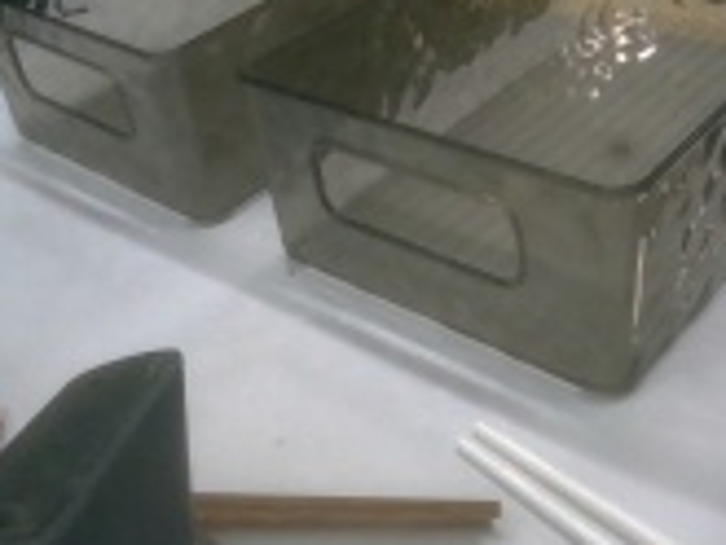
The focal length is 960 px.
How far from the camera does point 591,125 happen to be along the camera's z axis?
0.418m

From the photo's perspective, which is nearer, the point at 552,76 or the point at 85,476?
the point at 85,476

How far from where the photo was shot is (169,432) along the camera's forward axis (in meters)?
0.089

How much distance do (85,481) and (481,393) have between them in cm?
23.7

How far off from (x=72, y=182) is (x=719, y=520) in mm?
317

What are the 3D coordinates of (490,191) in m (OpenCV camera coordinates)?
(0.036, -0.023, 0.272)

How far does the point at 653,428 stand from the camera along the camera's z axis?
0.915 ft

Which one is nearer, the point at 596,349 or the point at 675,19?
the point at 596,349

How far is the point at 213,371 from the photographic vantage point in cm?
32.8

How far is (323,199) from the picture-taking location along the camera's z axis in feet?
1.088

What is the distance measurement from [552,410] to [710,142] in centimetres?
9.1

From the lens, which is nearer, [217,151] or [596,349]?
[596,349]

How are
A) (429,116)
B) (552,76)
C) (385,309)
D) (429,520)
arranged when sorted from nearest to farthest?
(429,520) → (385,309) → (429,116) → (552,76)

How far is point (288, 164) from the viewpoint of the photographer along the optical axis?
33.6cm

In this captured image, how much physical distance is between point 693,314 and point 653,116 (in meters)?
0.138

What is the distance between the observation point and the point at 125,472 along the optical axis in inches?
3.08

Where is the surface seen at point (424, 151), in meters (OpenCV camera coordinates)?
(0.018, -0.035, 0.282)

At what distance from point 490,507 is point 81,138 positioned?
27.0 cm

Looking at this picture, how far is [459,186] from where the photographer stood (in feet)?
0.919

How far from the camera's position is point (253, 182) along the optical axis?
40.6 centimetres

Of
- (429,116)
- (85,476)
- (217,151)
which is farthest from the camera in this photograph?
(429,116)

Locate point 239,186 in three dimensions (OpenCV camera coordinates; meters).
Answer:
(-0.050, -0.035, 0.402)

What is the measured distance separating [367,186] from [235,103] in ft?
0.240
